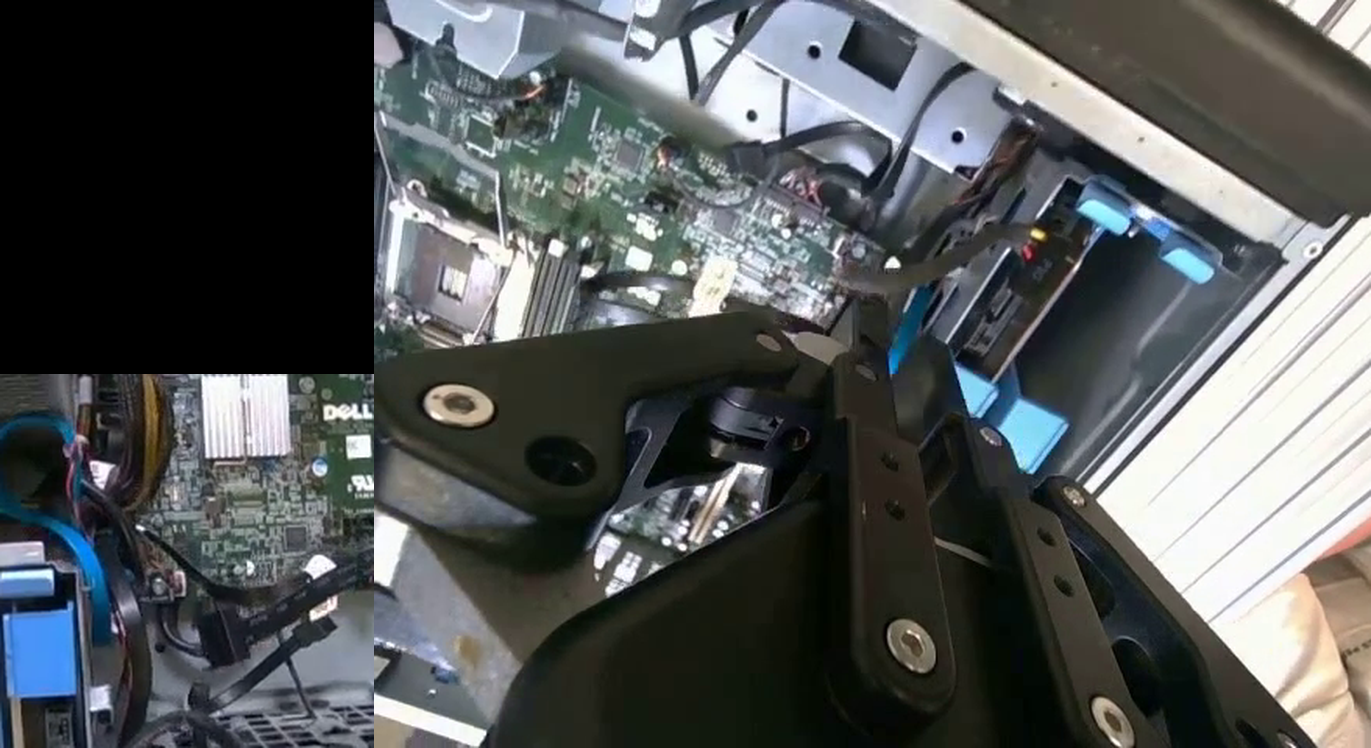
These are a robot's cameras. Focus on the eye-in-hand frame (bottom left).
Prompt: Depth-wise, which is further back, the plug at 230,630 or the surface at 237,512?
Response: the surface at 237,512

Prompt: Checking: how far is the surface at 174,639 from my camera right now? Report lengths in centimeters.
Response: around 34.9 centimeters

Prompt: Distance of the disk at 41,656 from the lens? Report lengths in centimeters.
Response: around 20.8 centimeters

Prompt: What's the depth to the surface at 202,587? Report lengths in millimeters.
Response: around 350 millimeters

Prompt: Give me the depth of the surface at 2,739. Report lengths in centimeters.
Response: around 23.6 centimeters

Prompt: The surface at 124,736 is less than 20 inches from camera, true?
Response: yep

